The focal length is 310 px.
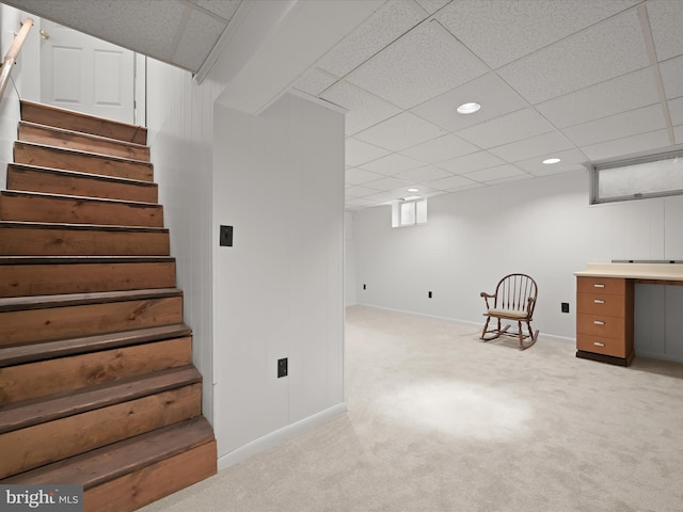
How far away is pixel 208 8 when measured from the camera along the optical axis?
51.5 inches

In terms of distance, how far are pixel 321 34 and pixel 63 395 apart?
2042 mm

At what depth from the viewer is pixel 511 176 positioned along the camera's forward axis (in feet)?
14.3

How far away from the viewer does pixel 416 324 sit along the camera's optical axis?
5.25 meters

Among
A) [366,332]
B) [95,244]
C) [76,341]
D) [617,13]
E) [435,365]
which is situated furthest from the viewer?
[366,332]

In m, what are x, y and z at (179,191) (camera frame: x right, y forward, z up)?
(-1.15, 2.19, 0.46)

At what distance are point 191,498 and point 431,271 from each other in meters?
5.01

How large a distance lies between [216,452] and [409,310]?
4963mm

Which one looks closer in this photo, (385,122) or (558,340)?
(385,122)

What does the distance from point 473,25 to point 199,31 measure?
1306 mm

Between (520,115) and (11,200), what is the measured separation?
3.72 meters

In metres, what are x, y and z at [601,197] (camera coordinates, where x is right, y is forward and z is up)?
(3.35, 3.95, 0.75)

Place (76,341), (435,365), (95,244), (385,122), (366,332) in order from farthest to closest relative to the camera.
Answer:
1. (366,332)
2. (435,365)
3. (385,122)
4. (95,244)
5. (76,341)

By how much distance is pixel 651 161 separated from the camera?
3549mm

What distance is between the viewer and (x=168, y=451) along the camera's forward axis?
1.50 meters

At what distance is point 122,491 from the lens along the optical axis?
138 centimetres

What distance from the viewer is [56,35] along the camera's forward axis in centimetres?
352

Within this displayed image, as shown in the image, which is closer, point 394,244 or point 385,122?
point 385,122

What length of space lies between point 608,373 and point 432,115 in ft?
10.1

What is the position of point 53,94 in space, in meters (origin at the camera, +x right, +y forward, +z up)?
(-3.28, 3.50, 1.85)

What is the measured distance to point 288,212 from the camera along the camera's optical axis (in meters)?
2.03

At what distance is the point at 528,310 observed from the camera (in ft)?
13.0
